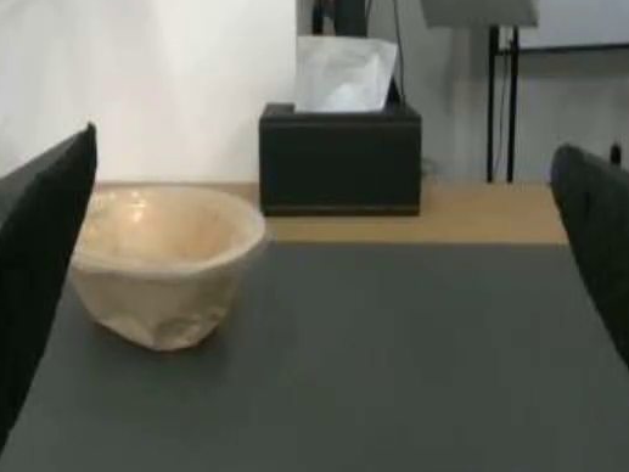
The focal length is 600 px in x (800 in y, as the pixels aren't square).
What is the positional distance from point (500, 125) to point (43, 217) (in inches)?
116.07

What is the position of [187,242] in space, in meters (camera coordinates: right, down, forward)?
(-0.112, 0.004, 0.517)

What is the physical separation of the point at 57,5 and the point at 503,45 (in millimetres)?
2257

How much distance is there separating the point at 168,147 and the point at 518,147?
2.400m

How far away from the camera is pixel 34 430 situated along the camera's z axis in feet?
1.223

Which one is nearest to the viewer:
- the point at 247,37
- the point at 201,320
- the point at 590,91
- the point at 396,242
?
the point at 201,320

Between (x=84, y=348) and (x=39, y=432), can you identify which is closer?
(x=39, y=432)

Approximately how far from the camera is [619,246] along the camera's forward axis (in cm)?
11.4

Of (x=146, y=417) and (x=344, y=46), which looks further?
(x=344, y=46)

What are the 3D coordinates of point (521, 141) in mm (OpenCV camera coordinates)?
(1002, -348, 2927)

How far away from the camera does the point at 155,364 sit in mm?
441

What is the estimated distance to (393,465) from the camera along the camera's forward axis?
347 mm

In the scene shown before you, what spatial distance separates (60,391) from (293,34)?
0.541 m

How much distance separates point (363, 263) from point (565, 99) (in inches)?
102.39

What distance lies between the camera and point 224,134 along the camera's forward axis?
86.8 cm

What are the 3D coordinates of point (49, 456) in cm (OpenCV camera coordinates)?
(-15.9, 9.9, 35.4)

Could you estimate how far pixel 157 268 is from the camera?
1.284 feet

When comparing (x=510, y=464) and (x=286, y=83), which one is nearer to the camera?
(x=510, y=464)

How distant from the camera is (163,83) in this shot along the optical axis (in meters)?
0.856

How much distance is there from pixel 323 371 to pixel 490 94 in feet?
8.151

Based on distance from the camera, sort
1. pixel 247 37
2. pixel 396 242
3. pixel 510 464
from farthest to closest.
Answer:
1. pixel 247 37
2. pixel 396 242
3. pixel 510 464

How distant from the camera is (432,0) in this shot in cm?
204.9

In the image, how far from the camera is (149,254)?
0.528m
